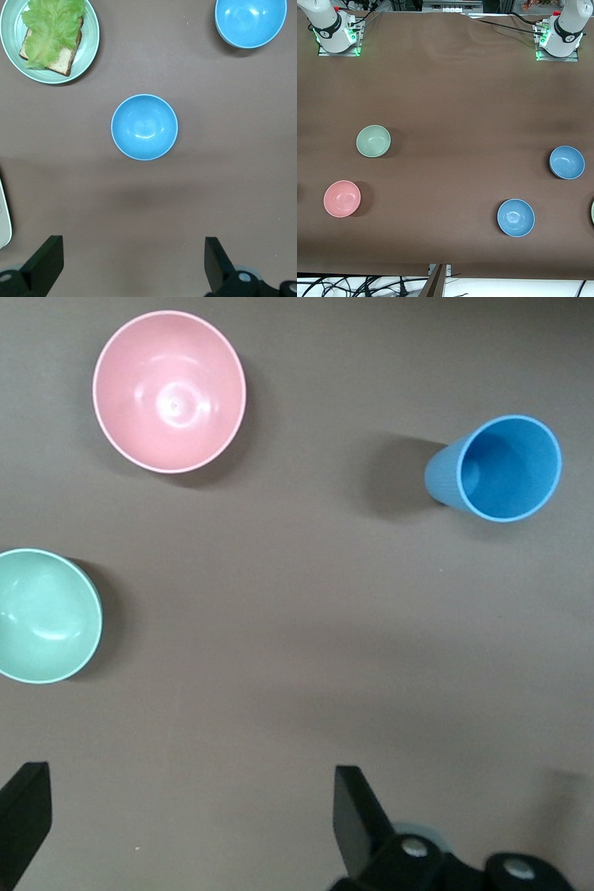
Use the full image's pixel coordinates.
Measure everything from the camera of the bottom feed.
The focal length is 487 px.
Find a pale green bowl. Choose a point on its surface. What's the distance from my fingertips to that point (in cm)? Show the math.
Where the fingertips would meet: pixel (196, 776), depth ≈ 16.4 cm
Pale green bowl: pixel (33, 614), depth ≈ 52.1 cm
Forward = object depth - fingertip depth = 52.1 - 16.4 = 35.7 cm
Right of the fingertips ≈ -20.0 cm
Down from the fingertips ≈ -4.4 cm
Straight-line distance = √(forward² + right² + down²) = √(35.7² + (-20.0)² + (-4.4)²) = 41.2 cm
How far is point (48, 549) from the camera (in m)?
0.514
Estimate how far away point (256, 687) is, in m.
0.537
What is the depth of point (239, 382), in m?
0.433
